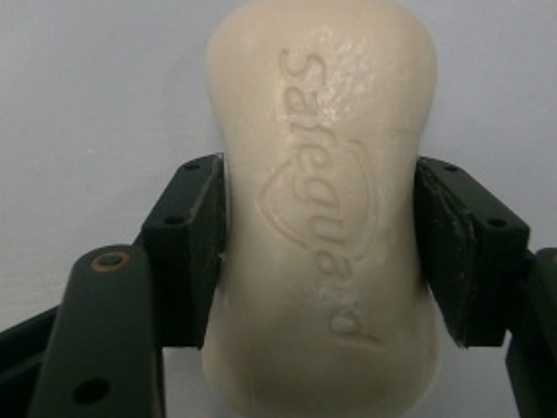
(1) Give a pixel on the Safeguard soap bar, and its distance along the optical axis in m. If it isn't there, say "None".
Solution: 322,209, 0.075 m
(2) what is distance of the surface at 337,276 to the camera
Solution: I'd say 0.075 m.
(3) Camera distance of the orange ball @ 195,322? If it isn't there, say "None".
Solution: None
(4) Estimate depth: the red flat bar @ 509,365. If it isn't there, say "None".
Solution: None
